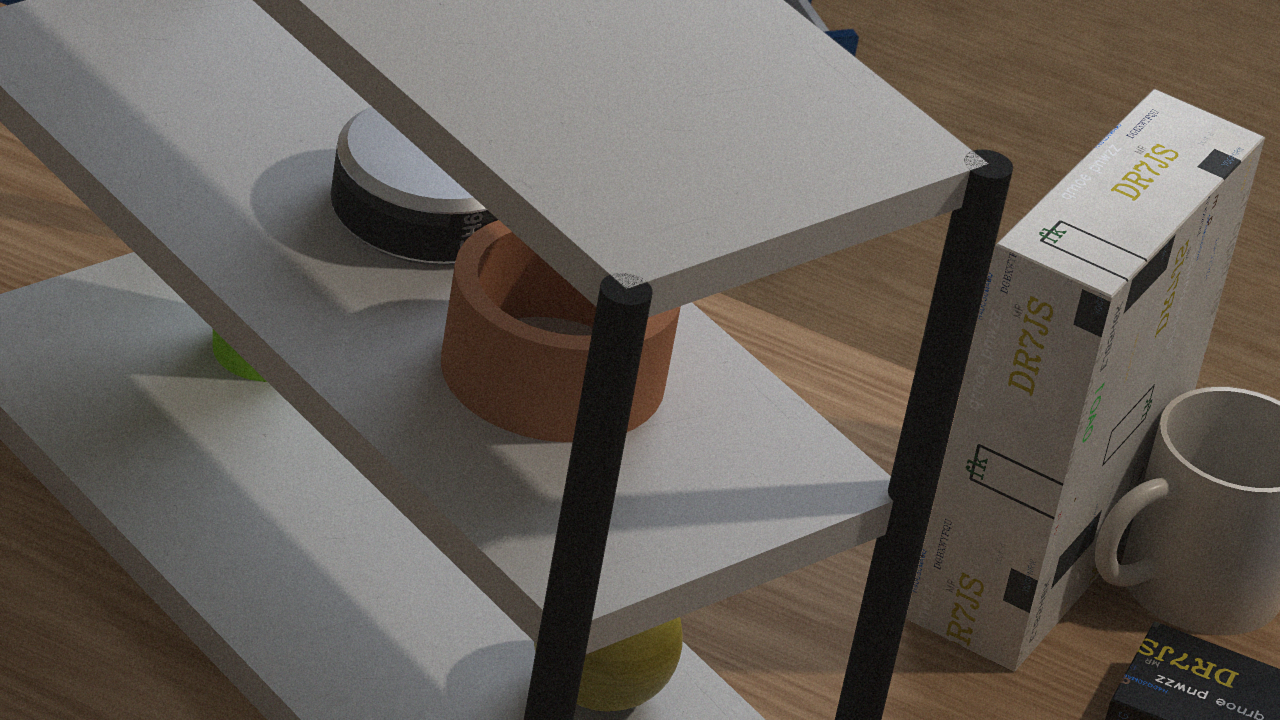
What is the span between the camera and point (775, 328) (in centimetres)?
227.5

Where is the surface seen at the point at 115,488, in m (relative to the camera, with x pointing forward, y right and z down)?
(2.071, -0.238, 0.058)

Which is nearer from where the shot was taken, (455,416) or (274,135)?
(455,416)

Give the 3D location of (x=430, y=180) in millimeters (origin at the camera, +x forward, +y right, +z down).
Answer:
(1948, -89, -77)

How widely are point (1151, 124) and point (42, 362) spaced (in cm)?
52.7

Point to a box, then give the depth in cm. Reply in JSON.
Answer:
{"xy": [1079, 371], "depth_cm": 198.9}

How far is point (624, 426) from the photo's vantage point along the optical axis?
1.712m

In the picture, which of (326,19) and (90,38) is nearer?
(326,19)

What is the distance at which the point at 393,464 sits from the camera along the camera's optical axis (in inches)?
72.68

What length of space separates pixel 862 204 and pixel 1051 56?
2.531m

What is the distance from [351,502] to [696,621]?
6.56 inches

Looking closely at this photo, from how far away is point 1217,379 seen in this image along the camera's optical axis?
12.726 ft

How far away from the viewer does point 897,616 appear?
75.17 inches

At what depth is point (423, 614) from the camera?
6.669ft

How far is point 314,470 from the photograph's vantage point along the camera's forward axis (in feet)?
6.898

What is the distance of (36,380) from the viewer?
83.66 inches

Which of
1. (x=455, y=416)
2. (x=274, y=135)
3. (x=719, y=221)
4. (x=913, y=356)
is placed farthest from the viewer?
(x=913, y=356)

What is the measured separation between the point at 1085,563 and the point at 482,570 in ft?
1.338
